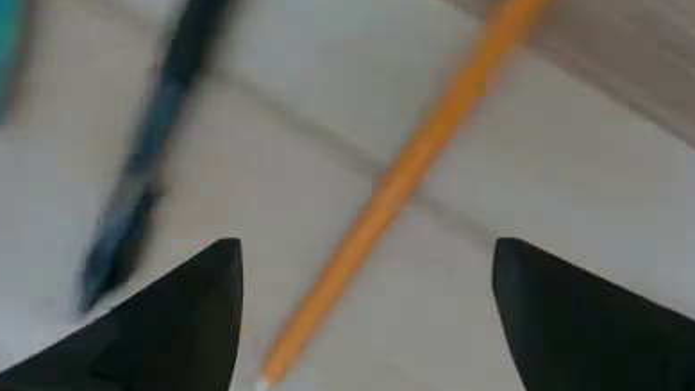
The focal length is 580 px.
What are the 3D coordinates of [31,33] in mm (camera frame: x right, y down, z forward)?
(-90, -46, 157)

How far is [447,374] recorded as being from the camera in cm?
16.8

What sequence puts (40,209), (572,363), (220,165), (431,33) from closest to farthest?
(572,363) → (431,33) → (220,165) → (40,209)

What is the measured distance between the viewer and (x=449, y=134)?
0.459 ft

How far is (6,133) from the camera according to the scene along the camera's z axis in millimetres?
172

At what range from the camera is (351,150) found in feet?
0.490

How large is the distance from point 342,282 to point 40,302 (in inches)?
4.33

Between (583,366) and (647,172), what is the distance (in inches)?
2.87

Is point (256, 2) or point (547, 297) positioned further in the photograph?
point (256, 2)

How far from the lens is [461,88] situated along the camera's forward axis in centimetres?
13.5

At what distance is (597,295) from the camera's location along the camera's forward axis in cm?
8.2

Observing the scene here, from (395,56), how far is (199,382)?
0.089 meters

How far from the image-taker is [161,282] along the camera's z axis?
8.6 centimetres

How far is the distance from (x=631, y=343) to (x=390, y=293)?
0.314 feet

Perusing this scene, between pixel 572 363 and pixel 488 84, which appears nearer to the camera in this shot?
pixel 572 363

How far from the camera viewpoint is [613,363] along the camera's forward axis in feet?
0.240

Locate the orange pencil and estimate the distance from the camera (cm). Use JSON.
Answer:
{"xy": [438, 124], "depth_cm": 13.9}

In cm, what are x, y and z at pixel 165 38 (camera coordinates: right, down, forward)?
(-4.8, -4.1, 14.8)
